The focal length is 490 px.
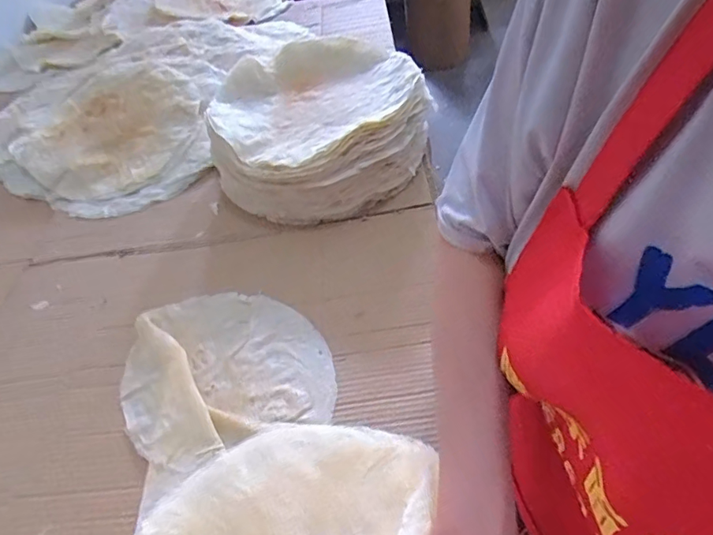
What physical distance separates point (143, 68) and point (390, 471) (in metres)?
0.893

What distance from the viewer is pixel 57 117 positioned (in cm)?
96.5

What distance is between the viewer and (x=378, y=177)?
772mm

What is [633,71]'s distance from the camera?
0.695ft

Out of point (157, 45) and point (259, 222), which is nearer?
point (259, 222)

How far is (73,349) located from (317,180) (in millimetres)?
409

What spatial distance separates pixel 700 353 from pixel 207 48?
1.064 meters

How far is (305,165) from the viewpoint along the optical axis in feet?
2.354

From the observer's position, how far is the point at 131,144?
0.939m

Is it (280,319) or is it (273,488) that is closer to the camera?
(273,488)

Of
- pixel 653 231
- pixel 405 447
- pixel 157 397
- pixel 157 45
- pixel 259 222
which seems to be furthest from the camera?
pixel 157 45

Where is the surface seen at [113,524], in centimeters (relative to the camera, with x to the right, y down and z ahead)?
(-24.7, 26.1, 49.9)

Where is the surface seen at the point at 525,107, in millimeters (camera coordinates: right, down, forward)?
(90, -85, 262)

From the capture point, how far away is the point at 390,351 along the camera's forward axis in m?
0.605

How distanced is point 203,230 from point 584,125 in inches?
27.68

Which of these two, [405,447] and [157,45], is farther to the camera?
[157,45]

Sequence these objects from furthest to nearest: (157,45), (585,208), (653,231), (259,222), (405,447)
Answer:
(157,45)
(259,222)
(405,447)
(585,208)
(653,231)

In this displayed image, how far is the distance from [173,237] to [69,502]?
0.436m

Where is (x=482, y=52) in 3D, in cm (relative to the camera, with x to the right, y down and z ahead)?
(47.8, -81.7, 187.1)

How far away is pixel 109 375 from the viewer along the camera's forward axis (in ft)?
2.085

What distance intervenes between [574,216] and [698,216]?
0.059m

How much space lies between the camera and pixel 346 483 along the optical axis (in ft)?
1.583

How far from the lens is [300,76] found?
849 mm
